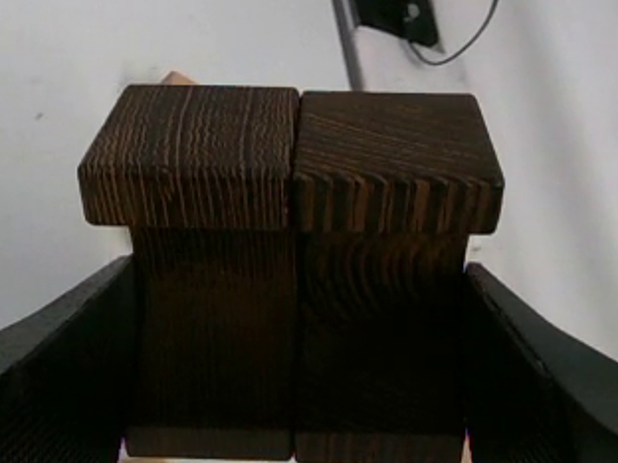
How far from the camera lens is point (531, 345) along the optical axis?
10.1 cm

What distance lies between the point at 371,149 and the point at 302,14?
36.2 centimetres

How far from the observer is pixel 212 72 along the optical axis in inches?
15.50

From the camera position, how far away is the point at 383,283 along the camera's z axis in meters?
0.123

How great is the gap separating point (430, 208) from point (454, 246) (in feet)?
0.050

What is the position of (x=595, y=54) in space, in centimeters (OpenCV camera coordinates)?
(27.6, -17.1, 73.1)

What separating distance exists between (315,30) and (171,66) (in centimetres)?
11.7

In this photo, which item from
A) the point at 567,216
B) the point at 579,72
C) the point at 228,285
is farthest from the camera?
the point at 579,72

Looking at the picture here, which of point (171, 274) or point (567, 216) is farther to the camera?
point (567, 216)

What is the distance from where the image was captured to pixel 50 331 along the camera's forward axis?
108 millimetres

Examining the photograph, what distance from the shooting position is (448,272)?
0.124 m

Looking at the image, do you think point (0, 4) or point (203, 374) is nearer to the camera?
point (203, 374)

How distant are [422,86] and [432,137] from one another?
1.336 feet

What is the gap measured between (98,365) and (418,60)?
1.415 feet

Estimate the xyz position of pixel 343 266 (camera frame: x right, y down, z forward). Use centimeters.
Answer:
(0.5, 0.5, 12.2)

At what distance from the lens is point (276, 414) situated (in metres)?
0.129

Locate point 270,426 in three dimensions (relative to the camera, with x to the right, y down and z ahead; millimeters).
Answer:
(-6, 32, 130)

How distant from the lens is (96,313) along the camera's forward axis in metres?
0.122

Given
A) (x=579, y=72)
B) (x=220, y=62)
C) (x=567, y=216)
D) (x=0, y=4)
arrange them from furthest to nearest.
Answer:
1. (x=579, y=72)
2. (x=567, y=216)
3. (x=220, y=62)
4. (x=0, y=4)

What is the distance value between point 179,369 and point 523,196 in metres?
0.465

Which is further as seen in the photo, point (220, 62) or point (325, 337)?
point (220, 62)

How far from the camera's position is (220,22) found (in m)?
0.408

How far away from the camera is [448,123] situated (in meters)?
0.120
